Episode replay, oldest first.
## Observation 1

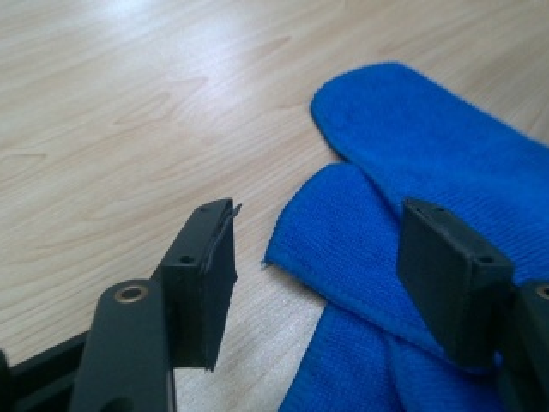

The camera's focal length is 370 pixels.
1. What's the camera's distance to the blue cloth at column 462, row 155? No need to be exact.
19cm
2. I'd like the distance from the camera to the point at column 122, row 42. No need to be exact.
25cm
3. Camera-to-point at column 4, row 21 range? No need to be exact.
26cm
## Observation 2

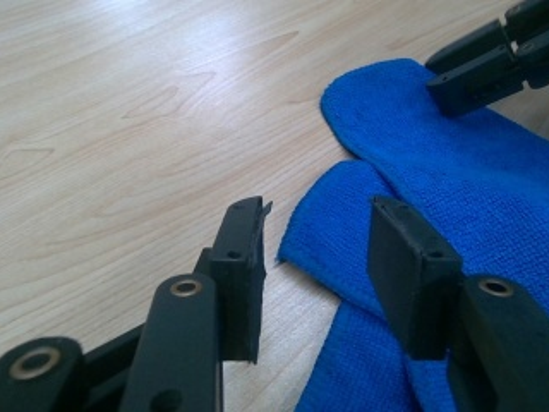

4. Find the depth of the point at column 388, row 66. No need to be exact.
22cm
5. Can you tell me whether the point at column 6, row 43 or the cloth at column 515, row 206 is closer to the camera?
the cloth at column 515, row 206
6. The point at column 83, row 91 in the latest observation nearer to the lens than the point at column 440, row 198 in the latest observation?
no
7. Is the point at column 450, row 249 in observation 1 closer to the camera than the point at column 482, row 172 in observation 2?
yes
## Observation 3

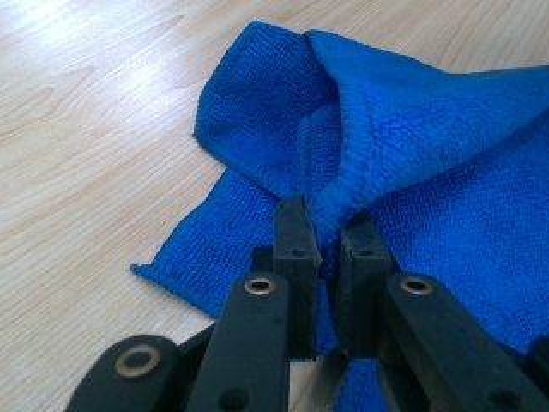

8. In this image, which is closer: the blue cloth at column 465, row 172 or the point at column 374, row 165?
the point at column 374, row 165
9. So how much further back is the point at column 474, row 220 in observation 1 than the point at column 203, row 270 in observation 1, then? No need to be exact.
7cm
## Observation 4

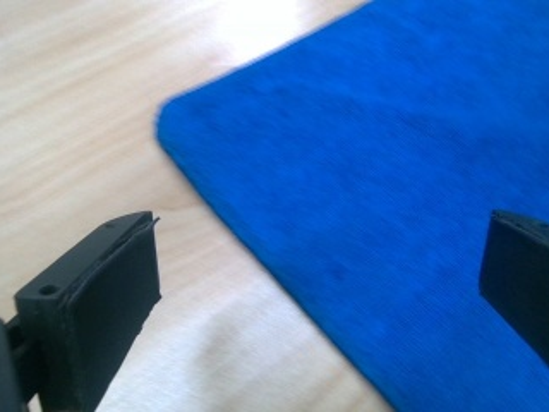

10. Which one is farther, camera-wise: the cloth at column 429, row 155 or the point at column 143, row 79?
the point at column 143, row 79
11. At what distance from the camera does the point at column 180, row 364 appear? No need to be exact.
14cm
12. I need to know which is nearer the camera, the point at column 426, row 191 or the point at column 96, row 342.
the point at column 96, row 342
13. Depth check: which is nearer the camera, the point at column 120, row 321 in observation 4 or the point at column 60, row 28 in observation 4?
the point at column 120, row 321 in observation 4
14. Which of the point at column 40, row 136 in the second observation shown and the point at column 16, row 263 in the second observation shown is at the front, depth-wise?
the point at column 16, row 263 in the second observation shown
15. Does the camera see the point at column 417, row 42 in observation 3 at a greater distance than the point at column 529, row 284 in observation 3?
yes
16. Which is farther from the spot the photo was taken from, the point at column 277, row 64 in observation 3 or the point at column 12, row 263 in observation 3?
the point at column 277, row 64 in observation 3
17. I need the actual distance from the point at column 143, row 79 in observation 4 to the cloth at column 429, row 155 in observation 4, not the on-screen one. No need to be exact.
16cm
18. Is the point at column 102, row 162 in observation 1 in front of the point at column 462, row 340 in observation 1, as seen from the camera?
no
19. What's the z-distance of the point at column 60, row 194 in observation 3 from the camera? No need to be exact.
16cm
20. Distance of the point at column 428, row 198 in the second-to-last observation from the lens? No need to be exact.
14cm
